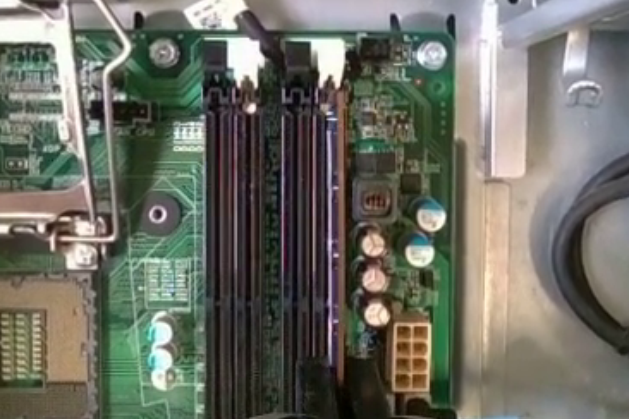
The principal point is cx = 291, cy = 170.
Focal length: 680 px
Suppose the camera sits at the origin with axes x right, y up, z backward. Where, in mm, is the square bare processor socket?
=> (-75, -47, -185)
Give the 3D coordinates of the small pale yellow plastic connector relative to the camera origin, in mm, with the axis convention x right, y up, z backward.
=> (30, -48, -177)
